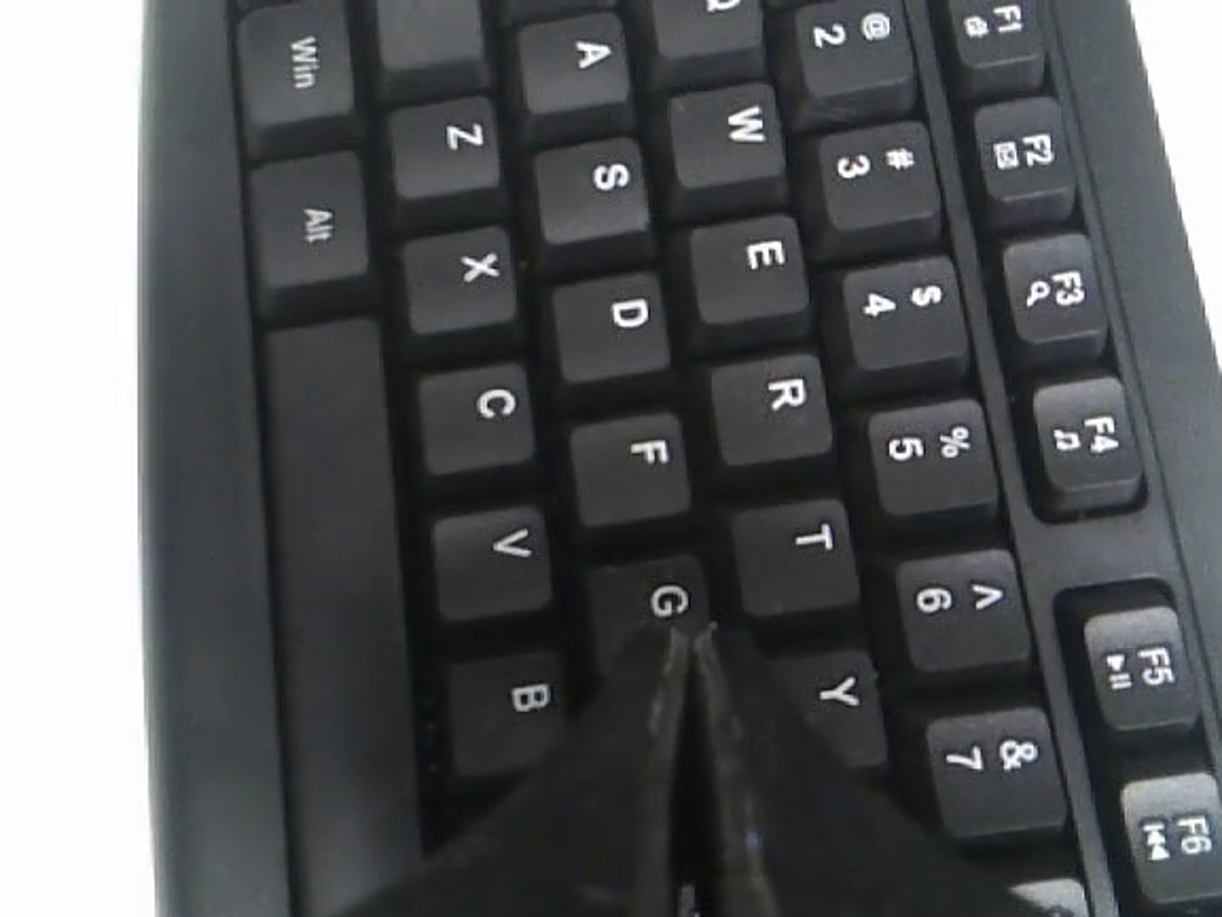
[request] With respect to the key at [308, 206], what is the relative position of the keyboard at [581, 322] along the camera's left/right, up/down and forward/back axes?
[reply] 3.8 centimetres to the right, then 1.7 centimetres down, then 0.6 centimetres back.
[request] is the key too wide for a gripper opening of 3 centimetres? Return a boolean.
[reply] False
